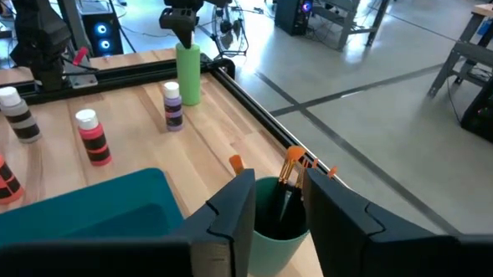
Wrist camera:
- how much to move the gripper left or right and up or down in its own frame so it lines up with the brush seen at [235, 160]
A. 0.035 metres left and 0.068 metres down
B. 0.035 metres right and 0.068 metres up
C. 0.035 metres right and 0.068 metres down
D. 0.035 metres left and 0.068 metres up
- A.
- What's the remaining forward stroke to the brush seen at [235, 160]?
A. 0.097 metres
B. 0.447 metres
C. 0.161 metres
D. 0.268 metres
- C.
